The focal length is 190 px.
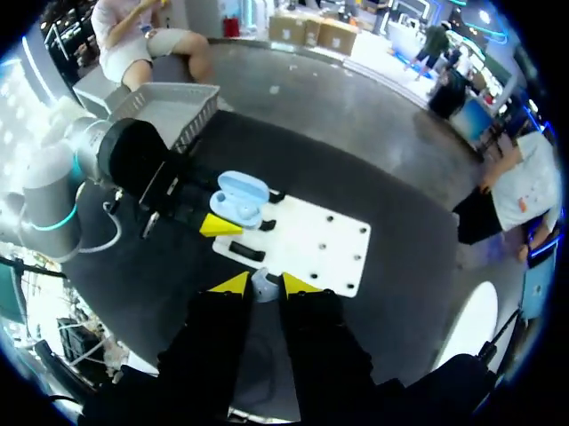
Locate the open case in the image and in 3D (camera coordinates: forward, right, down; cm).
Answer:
[243,197], at (16.9, -2.7, -0.9)

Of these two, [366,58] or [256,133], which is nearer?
[256,133]

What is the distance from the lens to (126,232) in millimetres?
332

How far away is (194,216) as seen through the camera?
0.17 meters

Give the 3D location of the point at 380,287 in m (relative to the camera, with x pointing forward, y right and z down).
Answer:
(0.326, 0.226, 0.170)

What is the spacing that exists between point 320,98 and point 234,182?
1.76m

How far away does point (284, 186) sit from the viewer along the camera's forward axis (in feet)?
1.30

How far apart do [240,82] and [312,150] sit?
1661mm

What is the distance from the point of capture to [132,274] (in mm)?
303

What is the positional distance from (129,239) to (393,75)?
299.8cm

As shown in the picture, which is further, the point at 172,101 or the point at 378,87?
the point at 378,87

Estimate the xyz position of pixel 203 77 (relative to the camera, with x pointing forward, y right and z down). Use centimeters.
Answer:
(86.8, -41.5, -76.9)

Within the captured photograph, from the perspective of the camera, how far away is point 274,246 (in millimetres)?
346

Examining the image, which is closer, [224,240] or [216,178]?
[216,178]

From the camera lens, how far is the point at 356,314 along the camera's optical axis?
1.002 feet

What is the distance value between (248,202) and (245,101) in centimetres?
160.2

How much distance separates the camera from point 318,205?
384 millimetres

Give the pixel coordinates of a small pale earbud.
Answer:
(260, 289)

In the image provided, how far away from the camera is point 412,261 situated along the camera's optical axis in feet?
1.13
